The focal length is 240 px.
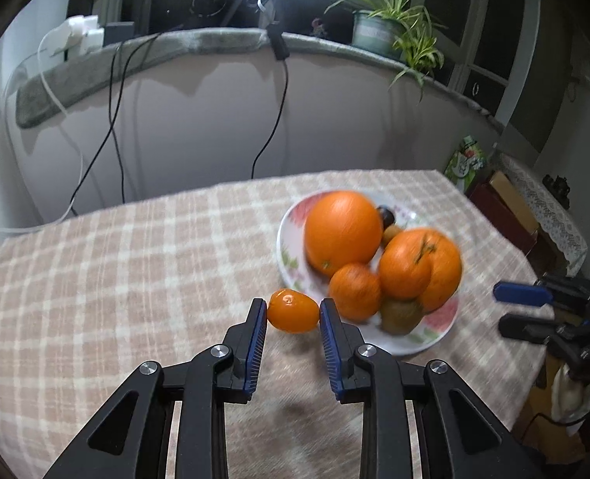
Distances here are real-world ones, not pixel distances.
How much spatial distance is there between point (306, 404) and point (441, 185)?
44.2 centimetres

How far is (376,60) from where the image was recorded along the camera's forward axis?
357 millimetres

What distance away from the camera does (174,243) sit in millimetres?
208

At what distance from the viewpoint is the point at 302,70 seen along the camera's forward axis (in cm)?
34.0

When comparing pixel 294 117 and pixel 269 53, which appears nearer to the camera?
pixel 269 53

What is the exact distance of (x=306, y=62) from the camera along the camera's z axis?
0.329 meters

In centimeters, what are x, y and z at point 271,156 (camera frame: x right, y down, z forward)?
(-4.6, -16.4, 45.4)

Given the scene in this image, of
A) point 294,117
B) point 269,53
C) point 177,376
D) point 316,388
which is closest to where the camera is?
point 177,376

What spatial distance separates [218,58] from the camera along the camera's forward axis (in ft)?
0.889

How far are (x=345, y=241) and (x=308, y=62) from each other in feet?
1.139

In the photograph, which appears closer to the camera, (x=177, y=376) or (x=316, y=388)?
(x=177, y=376)

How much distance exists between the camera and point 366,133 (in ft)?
1.640

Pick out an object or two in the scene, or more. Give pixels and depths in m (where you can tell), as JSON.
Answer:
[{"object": "green packet", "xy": [465, 160], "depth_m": 0.647}, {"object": "small oval orange kumquat", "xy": [292, 311], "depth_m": 0.117}, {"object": "potted plant", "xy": [380, 30]}]

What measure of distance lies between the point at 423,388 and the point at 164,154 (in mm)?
439

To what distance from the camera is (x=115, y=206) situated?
361 mm

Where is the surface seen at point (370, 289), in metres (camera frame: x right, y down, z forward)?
(0.047, 0.032, 0.143)

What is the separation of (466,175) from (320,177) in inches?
26.49

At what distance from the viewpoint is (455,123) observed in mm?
584
